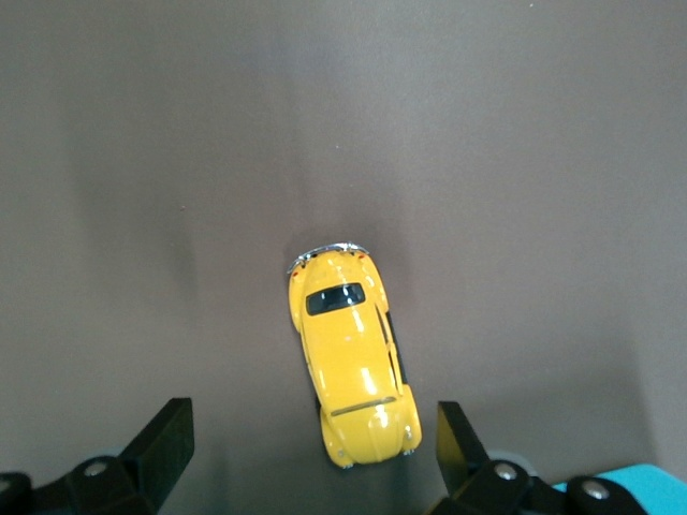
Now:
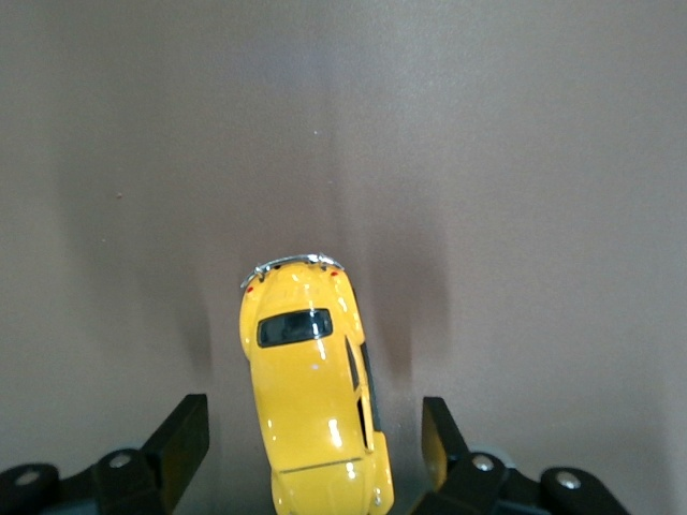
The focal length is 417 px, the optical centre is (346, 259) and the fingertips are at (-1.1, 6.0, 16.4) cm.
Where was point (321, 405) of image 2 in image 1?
[360, 356]
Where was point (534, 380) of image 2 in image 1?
[527, 334]
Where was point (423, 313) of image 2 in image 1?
[433, 285]
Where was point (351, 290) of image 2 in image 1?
[376, 269]
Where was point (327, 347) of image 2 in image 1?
[361, 311]
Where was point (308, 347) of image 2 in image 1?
[346, 312]
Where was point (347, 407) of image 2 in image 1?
[380, 357]
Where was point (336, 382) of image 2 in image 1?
[370, 338]
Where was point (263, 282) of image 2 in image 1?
[305, 268]
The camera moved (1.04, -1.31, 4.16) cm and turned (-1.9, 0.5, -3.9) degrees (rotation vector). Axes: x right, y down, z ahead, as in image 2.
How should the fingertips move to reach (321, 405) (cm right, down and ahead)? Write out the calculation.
Same point in image 1: (360, 356)
Lens distortion: small
Without the rotation = (360, 356) rotated by (1.9, -0.5, 3.9) degrees = (350, 342)
Shift in y = 342 - 405 = -63 px
Pixels from centre = 342 - 259 = 83 px
Depth = (focal length * move down - pixels from centre * move ahead) / shift = (417 * (-1.31) - 83 * 4.16) / (-63) = (-546.27 - 345.28) / (-63) = -891.55 / (-63) = 14.2 cm
Right of the camera = (x - centre x) * depth / focal length = (321 - 346) * 14.2 / 417 = -0.9 cm
Down from the camera = (y - centre y) * depth / focal length = (405 - 259) * 14.2 / 417 = 5.0 cm
From the fingertips = (right, down, depth) - fingertips = (-0.9, 5.0, 14.2) - (-1.1, 6.0, 16.4) = (0.2, -1.0, -2.2) cm
Between the fingers? maybe
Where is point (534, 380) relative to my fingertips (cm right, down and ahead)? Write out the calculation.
Same point in image 1: (527, 334)
Lens distortion: small
Without the rotation = (527, 334) rotated by (1.9, -0.5, 3.9) degrees = (517, 331)
Shift in y = 331 - 380 = -49 px
Pixels from centre = 331 - 259 = 72 px
Depth = (focal length * move down - pixels from centre * move ahead) / shift = (417 * (-1.31) - 72 * 4.16) / (-49) = (-546.27 - 299.52) / (-49) = -845.79 / (-49) = 17.3 cm
Right of the camera = (x - centre x) * depth / focal length = (534 - 346) * 17.3 / 417 = 7.8 cm
Down from the camera = (y - centre y) * depth / focal length = (380 - 259) * 17.3 / 417 = 5.0 cm
From the fingertips = (right, down, depth) - fingertips = (7.8, 5.0, 17.3) - (-1.1, 6.0, 16.4) = (8.9, -1.0, 0.9) cm
Between the fingers? no
